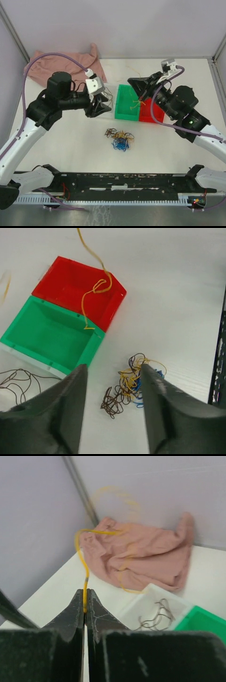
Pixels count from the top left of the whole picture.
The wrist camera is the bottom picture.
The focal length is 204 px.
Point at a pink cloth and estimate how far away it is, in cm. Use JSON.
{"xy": [143, 556], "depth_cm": 68.5}
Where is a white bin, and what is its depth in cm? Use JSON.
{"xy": [135, 605], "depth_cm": 50.0}
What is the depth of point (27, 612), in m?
0.746
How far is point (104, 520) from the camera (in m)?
0.886
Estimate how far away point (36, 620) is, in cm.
70.3
